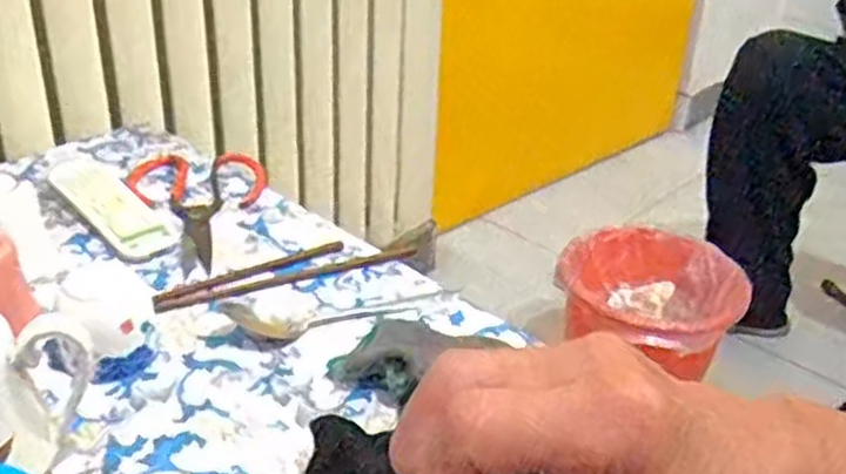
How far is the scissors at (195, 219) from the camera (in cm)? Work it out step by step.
Opposite edges: (125, 176), (211, 269)
Real span parallel to the image plane ~ 10.7 cm
Span in pixels = sqrt((211 - 125)**2 + (269 - 176)**2) = 127 px
Focal length ~ 880 px
Distance = focal length * real span / span in pixels = 880 * 10.7 / 127 = 74.1 cm
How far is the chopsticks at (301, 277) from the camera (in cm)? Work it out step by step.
Opposite edges: (154, 309), (417, 249)
Real span parallel to the image plane ~ 20.5 cm
Span in pixels = sqrt((417 - 154)**2 + (309 - 249)**2) = 270 px
Distance = focal length * real span / span in pixels = 880 * 20.5 / 270 = 66.8 cm
